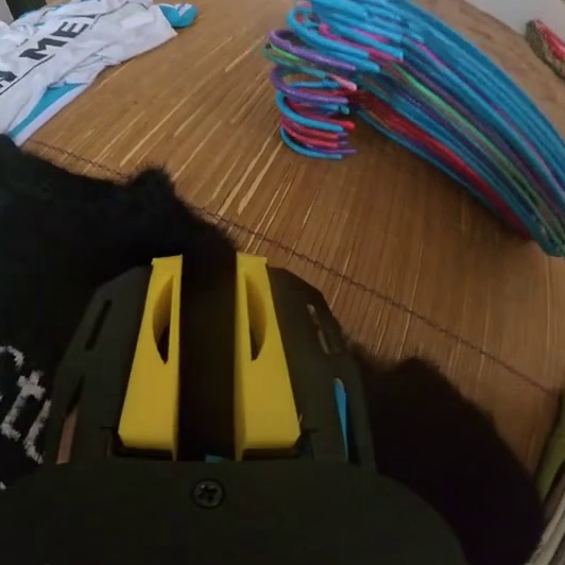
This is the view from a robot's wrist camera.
**Question:** Check whether the point at x=87, y=120 lies at a greater depth than the point at x=56, y=26. Yes or no?
**Answer:** No

**Question:** Compare the depth of the point at x=354, y=236 and the point at x=285, y=481. Which is farther?
**Answer:** The point at x=354, y=236

**Question:** Find the difference in distance from the camera, the point at x=193, y=66 versus the point at x=330, y=131. Measure in mm.
**Answer:** 80 millimeters

**Question:** What's the camera's distance to the point at x=307, y=161? Measure in mm.
**Answer:** 314 millimeters

